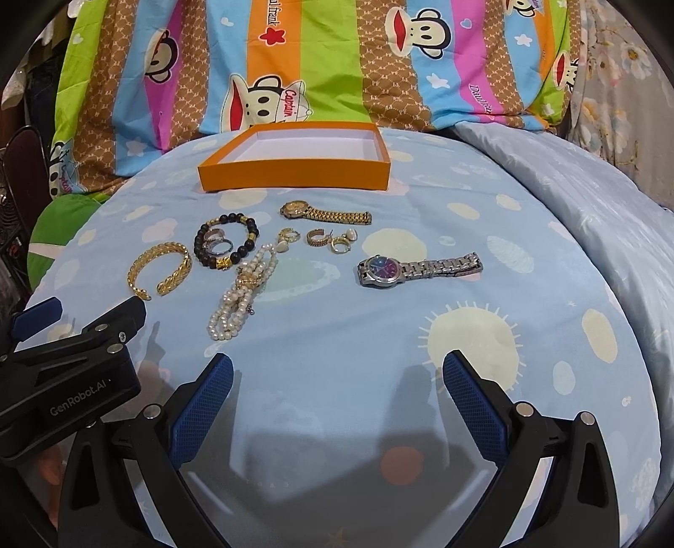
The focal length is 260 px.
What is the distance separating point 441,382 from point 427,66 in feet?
2.449

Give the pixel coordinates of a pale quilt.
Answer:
(590, 202)

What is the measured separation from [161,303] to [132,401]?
0.239 ft

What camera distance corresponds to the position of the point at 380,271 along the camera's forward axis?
0.167 metres

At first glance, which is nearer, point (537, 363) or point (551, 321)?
point (537, 363)

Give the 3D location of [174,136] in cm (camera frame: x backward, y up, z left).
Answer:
(-49.2, 37.7, 42.1)

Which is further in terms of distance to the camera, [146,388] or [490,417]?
[146,388]

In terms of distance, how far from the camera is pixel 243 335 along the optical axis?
140mm

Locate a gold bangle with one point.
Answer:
(160, 269)

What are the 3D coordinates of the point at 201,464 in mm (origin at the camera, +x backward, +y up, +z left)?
(-89, -85, 65)

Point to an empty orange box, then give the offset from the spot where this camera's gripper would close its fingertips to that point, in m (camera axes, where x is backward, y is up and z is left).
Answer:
[294, 170], offset (-0.116, 0.151, 0.046)

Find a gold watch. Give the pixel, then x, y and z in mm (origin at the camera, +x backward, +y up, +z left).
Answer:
(326, 213), at (-219, 60, 10)

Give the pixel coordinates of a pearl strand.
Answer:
(242, 295)

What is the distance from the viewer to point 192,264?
18.1 centimetres

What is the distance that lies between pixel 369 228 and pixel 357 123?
0.857ft

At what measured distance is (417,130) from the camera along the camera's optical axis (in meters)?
0.496

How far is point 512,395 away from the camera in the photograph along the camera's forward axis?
0.112 m

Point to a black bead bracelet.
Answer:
(227, 247)

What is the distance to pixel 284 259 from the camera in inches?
7.20

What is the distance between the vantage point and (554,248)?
206 millimetres

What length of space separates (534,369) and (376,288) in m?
0.117

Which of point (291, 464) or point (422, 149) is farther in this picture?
point (422, 149)

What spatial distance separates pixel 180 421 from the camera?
0.200 feet
